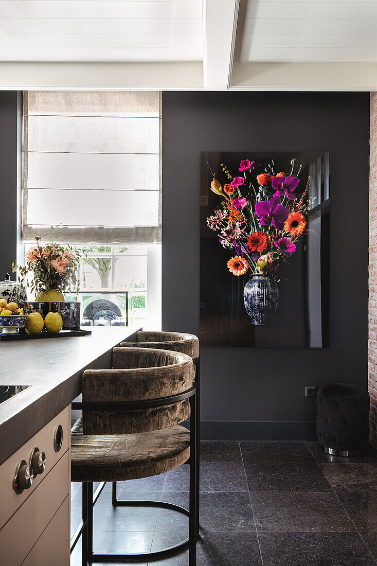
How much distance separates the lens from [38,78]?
3256 mm

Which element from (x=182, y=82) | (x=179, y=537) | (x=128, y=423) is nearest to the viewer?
(x=128, y=423)

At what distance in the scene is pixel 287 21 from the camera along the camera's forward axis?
104 inches

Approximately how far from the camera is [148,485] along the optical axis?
107 inches

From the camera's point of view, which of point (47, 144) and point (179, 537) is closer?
point (179, 537)

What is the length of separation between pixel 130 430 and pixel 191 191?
8.40ft

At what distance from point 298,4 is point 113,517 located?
3.04 metres

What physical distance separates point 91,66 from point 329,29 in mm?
1699

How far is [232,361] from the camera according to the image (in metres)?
3.54

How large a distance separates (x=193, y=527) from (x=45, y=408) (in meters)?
0.93

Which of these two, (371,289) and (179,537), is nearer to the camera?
(179,537)

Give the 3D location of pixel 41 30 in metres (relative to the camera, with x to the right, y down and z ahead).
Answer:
(-0.95, -1.63, 2.79)

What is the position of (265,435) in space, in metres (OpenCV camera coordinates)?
(0.62, 1.24, 3.52)

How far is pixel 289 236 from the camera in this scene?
346 centimetres

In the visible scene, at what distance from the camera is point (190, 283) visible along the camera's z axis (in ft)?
11.7

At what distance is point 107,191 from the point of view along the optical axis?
3621 mm

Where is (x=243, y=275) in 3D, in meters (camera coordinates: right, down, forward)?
(0.44, -0.06, 3.48)

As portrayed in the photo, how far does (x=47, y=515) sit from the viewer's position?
1043 mm

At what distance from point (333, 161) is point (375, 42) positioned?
887mm

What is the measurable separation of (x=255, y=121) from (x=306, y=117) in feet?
1.37

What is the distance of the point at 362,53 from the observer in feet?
10.1

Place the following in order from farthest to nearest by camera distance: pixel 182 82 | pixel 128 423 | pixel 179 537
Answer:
pixel 182 82, pixel 179 537, pixel 128 423
